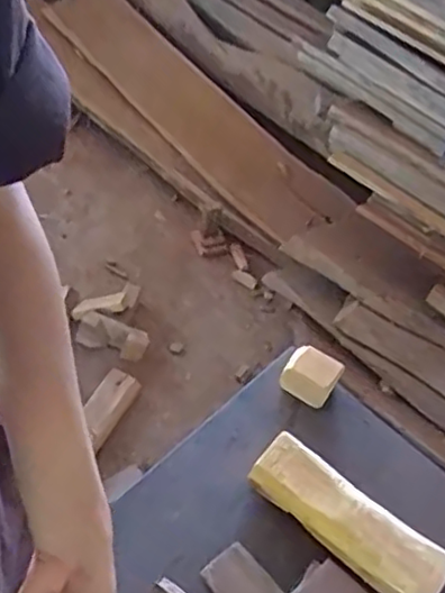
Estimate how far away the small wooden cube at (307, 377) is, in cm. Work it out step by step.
Opposite edges: (287, 361), (333, 389)
Actual size ~ 5.3 cm
Size in the image = sqrt((333 - 287)**2 + (389 - 361)**2) = 54 px
Focal length ~ 700 px
Distance = focal length * actual size / size in the image = 700 * 5.3 / 54 = 68.7 cm
